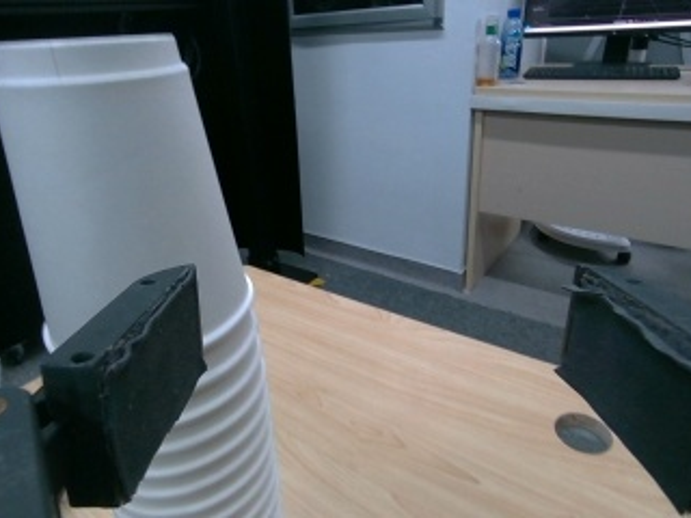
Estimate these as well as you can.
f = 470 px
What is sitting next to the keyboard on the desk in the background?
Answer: Two bottles are standing next to the keyboard.
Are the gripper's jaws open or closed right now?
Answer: The gripper is open, with its two jaws wide apart.
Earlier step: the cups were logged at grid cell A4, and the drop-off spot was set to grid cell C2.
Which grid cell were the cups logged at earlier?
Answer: Grid cell A4
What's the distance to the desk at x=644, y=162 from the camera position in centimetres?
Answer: The desk at x=644, y=162 sits about 128.0 centimeters away.
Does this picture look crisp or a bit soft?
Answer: A bit soft and grainy
